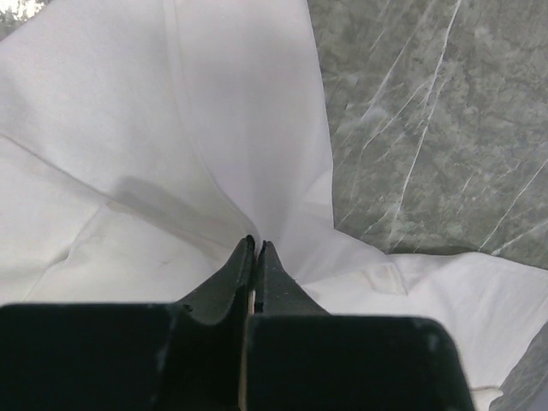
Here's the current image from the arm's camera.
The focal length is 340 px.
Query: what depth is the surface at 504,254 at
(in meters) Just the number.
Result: 0.329
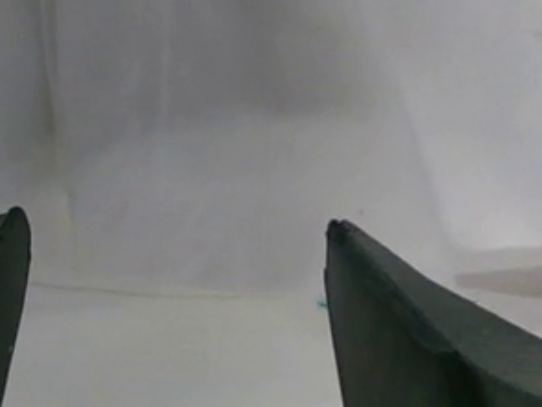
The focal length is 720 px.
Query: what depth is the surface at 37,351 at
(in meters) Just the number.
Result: 0.206
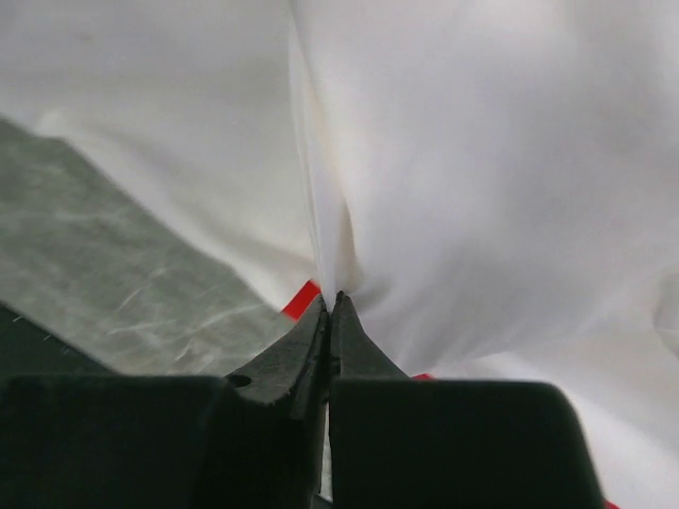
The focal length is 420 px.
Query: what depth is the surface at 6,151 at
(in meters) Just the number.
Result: 0.188
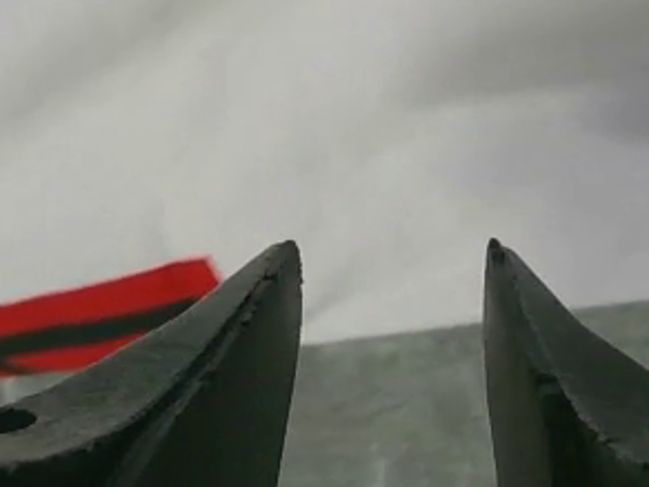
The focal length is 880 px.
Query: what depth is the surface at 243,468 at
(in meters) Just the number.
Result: 0.111
